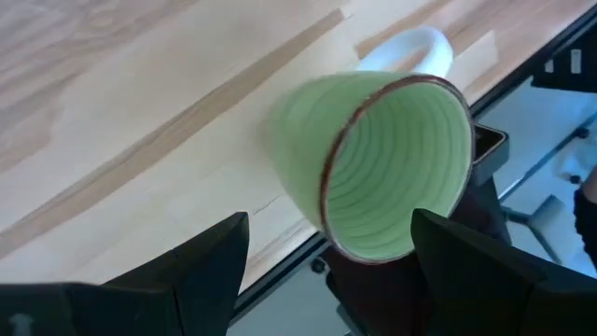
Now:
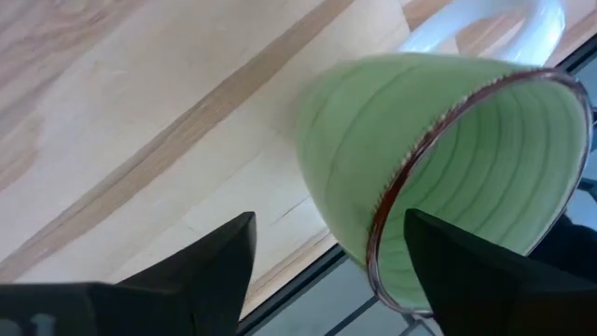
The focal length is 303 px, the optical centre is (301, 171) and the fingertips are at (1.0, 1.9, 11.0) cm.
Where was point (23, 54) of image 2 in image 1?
[57, 53]
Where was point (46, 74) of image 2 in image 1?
[72, 70]
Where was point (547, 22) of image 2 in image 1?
[440, 49]
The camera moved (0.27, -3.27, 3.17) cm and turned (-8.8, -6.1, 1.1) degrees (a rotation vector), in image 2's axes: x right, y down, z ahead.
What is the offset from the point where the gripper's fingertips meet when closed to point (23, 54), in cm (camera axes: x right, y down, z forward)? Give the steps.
In image 1: (57, 53)
Lens distortion: small
With the camera's turn undone = (57, 53) rotated by (8.8, 6.1, -1.1) degrees = (89, 12)
Disparity in x = 89 - 23 = 66 px
Pixels from centre = 89 - 301 = -212 px
Depth = (focal length * move right - pixels from centre * move ahead) / disparity = (303 * 0.27 - (-212) * 3.17) / 66 = (81.81 - (-672.04)) / 66 = 753.85 / 66 = 11.4 cm
Right of the camera = (x - centre x) * depth / focal length = (23 - 301) * 11.4 / 303 = -10.5 cm
Down from the camera = (y - centre y) * depth / focal length = (54 - 171) * 11.4 / 303 = -4.4 cm
Offset = (right, down, depth) - fingertips = (-10.5, -4.4, 11.4) - (1.0, 1.9, 11.0) = (-11.5, -6.3, 0.4) cm
Is that point where the fingertips would close? no
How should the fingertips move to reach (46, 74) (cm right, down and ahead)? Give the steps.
In image 1: (72, 70)
Lens distortion: small
With the camera's turn undone = (72, 70) rotated by (8.8, 6.1, -1.1) degrees = (105, 29)
Disparity in x = 105 - 46 = 59 px
Pixels from centre = 105 - 301 = -196 px
Depth = (focal length * move right - pixels from centre * move ahead) / disparity = (303 * 0.27 - (-196) * 3.17) / 59 = (81.81 - (-621.32)) / 59 = 703.13 / 59 = 11.9 cm
Right of the camera ~ -10.2 cm
Down from the camera ~ -3.9 cm
Offset = (right, down, depth) - fingertips = (-10.2, -3.9, 11.9) - (1.0, 1.9, 11.0) = (-11.2, -5.8, 0.9) cm
Is that point where the fingertips would close? no
